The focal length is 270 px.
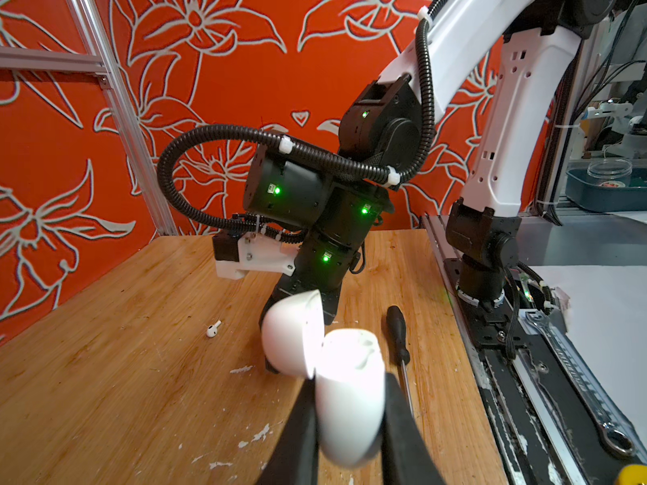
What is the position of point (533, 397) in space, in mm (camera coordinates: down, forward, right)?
(160, 284, 232)

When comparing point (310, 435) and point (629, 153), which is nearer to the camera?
point (310, 435)

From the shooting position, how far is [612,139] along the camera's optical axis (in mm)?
944

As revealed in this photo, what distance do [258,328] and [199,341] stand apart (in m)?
0.087

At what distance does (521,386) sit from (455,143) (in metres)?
0.496

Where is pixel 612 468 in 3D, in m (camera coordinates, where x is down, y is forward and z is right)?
(0.186, 0.222, 0.253)

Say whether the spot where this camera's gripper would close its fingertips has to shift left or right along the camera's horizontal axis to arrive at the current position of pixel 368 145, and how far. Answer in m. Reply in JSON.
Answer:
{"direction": "right", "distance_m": 0.031}

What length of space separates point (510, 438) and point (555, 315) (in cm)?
20.2

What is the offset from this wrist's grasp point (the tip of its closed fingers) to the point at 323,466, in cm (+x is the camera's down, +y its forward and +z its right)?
(15.1, 17.1, -0.7)

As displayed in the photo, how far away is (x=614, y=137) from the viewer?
937 millimetres

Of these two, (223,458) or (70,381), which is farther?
(70,381)

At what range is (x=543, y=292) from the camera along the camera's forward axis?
403mm

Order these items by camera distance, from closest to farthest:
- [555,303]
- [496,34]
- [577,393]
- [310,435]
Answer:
[310,435], [496,34], [577,393], [555,303]

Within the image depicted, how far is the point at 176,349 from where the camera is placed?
16.60 inches

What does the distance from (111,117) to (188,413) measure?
0.685 meters

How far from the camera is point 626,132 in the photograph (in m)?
0.892

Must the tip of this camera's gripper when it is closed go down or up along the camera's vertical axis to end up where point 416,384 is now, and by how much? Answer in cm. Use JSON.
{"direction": "down", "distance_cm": 10.8}

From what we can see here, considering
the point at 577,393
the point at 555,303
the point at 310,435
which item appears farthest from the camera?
the point at 555,303

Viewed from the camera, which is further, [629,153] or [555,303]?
[629,153]

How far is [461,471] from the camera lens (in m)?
0.242

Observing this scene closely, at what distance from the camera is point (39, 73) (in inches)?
21.83

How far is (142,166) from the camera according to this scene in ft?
2.487

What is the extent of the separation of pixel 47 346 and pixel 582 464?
0.696 metres

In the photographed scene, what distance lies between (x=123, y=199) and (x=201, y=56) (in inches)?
15.05

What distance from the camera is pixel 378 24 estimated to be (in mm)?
538

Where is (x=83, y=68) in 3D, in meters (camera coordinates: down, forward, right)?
(-0.346, 0.614, -0.505)

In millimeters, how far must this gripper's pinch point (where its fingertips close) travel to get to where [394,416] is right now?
25
